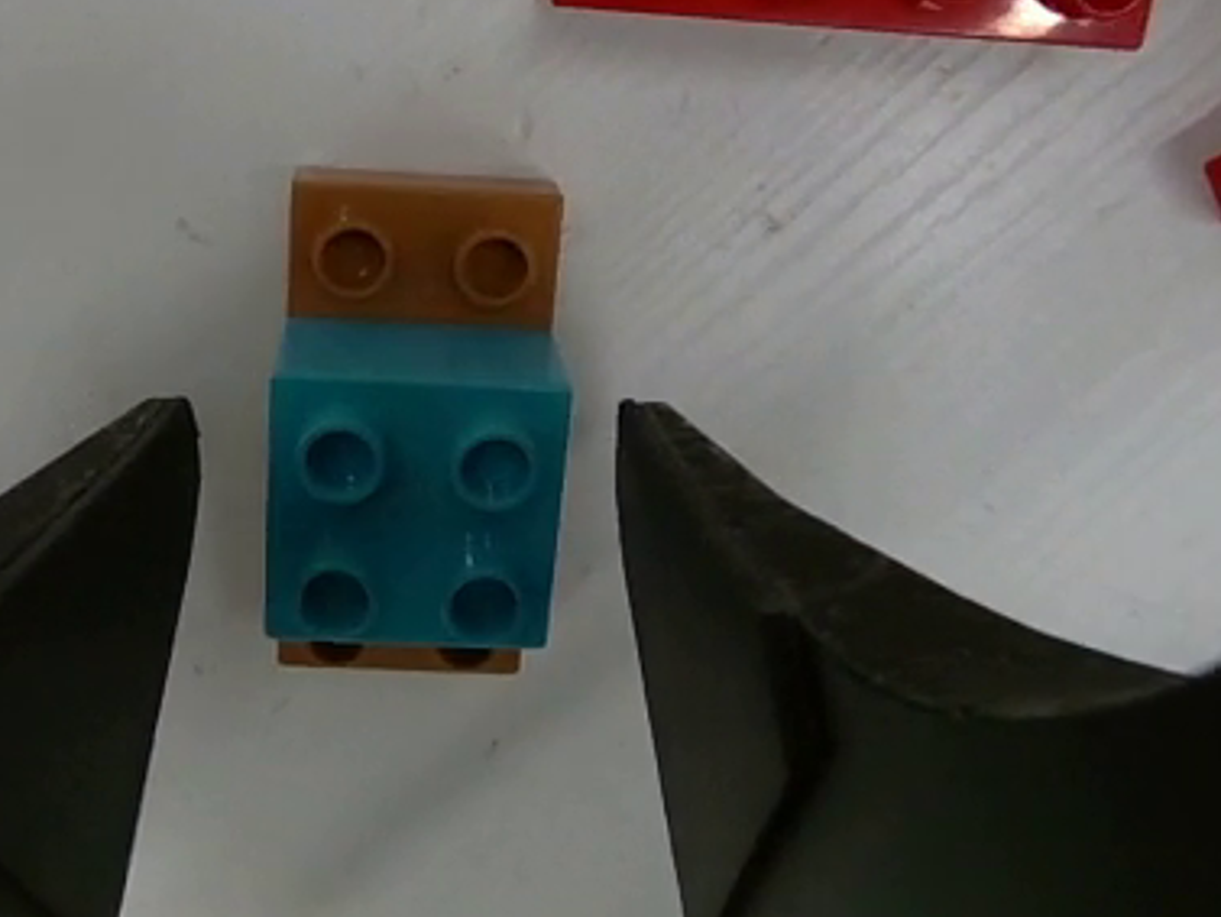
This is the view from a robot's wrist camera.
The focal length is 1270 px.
Which vertical direction in the image is the teal brick at (419, 526) from the brown brick at (425, 241)? Answer up or down. -> Down.
Is the brown brick at (425, 241) less than 4 cm in width? -> Yes.
Holding the camera still, in which sideways direction must the brown brick at (425, 241) be moved to be centred in the image? -> Right.
